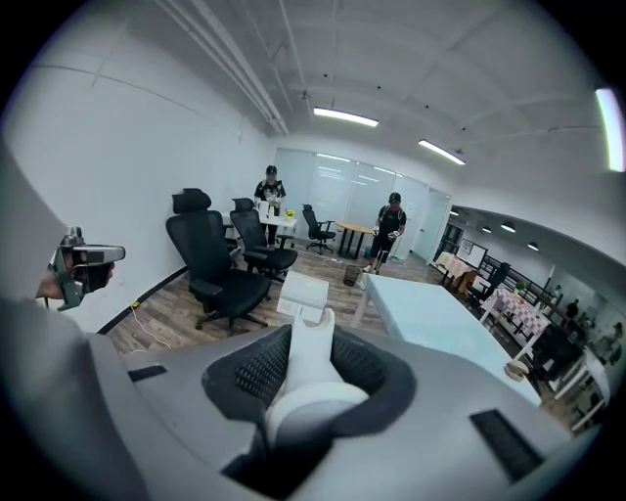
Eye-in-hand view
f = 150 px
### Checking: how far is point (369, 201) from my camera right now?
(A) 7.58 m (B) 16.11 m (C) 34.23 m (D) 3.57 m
D

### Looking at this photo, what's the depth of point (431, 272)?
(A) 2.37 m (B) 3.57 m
B

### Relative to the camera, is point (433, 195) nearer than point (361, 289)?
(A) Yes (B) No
B

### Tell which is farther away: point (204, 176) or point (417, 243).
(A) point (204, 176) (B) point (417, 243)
B

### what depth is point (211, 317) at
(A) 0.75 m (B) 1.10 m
B

